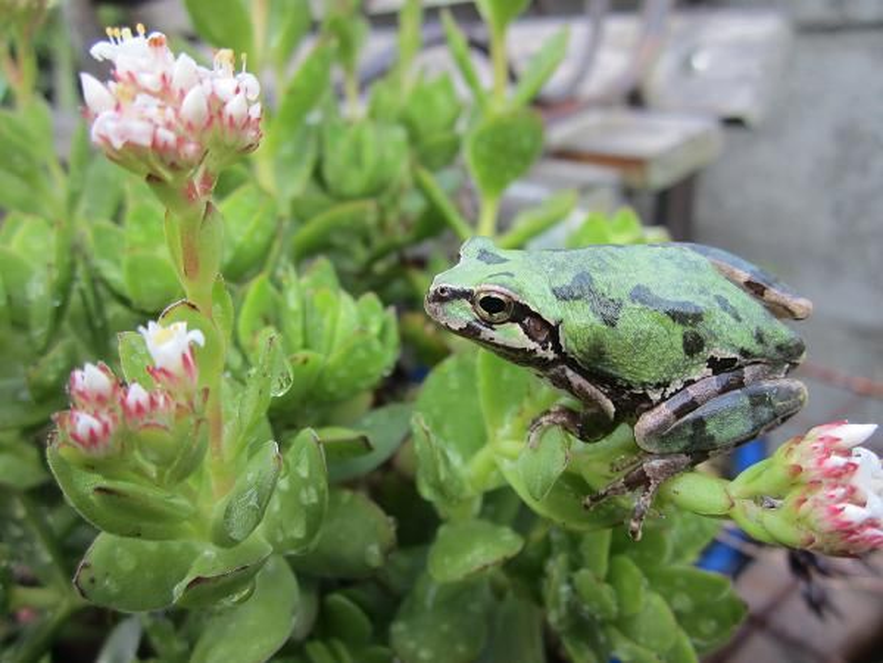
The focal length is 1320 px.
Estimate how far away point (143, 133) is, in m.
0.110
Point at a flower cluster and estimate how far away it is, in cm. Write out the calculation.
Position in the image: (169, 106)
Opposite edges: (81, 81), (259, 133)
Size in the image = √((259 - 81)² + (133 - 81)²) = 185 px
Actual size ≈ 1.6 cm
Distance from the camera = focal length · actual size / size in the image = 1320 · 1.6 / 185 = 11.4 cm
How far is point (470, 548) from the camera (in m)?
0.134
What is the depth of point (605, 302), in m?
0.133
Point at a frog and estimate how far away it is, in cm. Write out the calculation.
Position in the image: (636, 346)
Opposite edges: (430, 288), (807, 397)
Size in the image = √((807 - 430)² + (397 - 288)²) = 392 px
Actual size ≈ 4.0 cm
Distance from the camera = focal length · actual size / size in the image = 1320 · 4.0 / 392 = 13.5 cm
